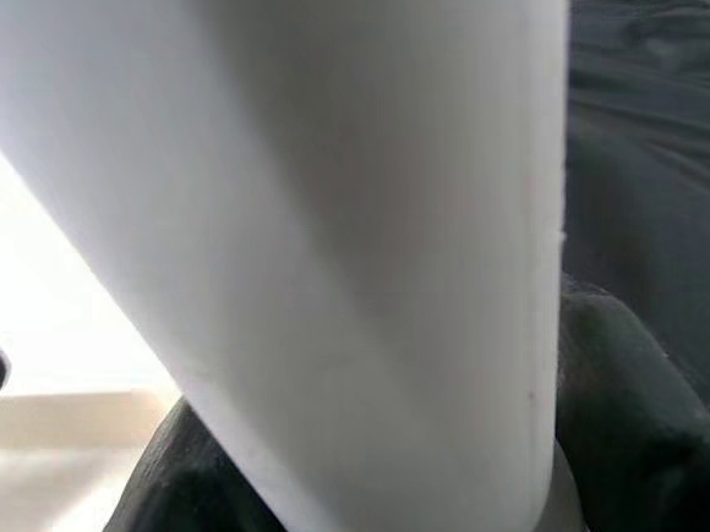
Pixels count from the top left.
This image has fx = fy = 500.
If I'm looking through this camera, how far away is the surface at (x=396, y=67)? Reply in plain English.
Its depth is about 0.043 meters.

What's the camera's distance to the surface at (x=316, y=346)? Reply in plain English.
Close to 0.055 meters.

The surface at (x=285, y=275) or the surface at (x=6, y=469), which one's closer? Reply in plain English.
The surface at (x=285, y=275), by the look of it.

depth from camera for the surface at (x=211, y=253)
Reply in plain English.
0.052 meters from the camera.

